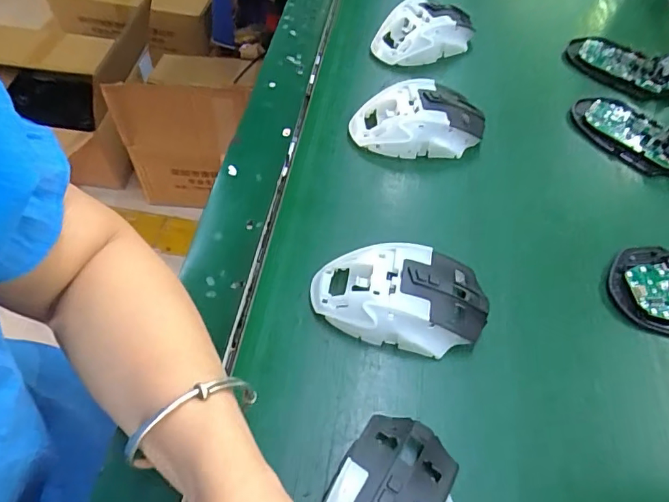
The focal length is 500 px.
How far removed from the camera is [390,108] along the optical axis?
1.371 ft

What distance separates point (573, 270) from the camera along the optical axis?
37.2 centimetres

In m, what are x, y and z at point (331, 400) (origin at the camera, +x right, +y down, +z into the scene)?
(-0.002, 0.092, 0.304)

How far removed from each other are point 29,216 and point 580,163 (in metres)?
0.423

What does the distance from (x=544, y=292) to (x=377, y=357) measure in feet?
0.439

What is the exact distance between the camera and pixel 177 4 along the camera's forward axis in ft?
4.401

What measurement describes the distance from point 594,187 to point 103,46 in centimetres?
123.0

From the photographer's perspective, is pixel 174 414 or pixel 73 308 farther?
pixel 73 308

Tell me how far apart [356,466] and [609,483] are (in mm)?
154

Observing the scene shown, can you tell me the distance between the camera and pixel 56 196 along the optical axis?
0.833 ft

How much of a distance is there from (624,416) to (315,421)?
0.636 feet

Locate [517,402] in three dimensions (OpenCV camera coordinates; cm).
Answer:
(11.5, 9.5, 31.0)

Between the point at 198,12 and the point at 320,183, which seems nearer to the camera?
the point at 320,183

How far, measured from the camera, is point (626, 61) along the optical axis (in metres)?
0.510

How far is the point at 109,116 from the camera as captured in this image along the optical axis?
1.052m

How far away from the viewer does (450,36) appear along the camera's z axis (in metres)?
0.490

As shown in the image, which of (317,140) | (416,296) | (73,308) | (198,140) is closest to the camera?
(73,308)

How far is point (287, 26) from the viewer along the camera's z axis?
1.696 ft

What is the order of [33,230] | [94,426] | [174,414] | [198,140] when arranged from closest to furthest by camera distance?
[174,414] → [33,230] → [94,426] → [198,140]

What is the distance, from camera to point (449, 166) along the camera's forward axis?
16.74 inches

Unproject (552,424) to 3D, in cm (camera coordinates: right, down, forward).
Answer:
(13.4, 10.7, 30.5)

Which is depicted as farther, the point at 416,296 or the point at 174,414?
the point at 416,296

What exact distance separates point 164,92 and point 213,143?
0.141 metres
